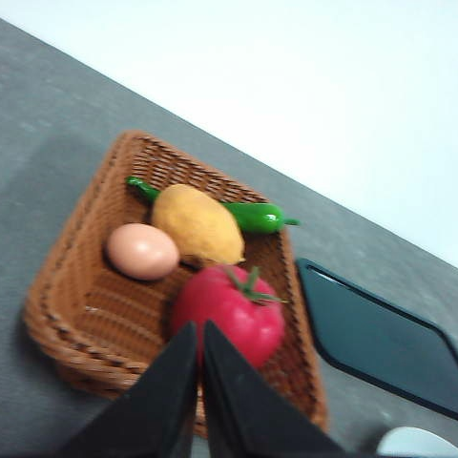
Prompt: I'm trying to figure out which is farther from the gripper's fingertips, the wicker basket at x=70, y=329 or the green pepper. Which is it?
Response: The green pepper.

Prompt: The yellow-orange round fruit at x=197, y=224 or the pale egg: which is farther from the fingertips of the gripper?
Response: The yellow-orange round fruit.

